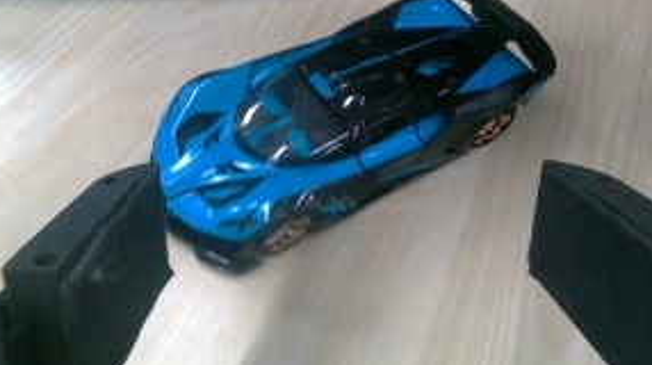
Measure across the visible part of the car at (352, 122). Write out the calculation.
Real span ≈ 6.2 cm
Opposite edges: (310, 43), (388, 190)
Span in the image = √((388 − 310)² + (190 − 43)²) = 166 px
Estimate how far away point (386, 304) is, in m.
0.16
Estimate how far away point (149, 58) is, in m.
0.22
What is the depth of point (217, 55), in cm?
22.1
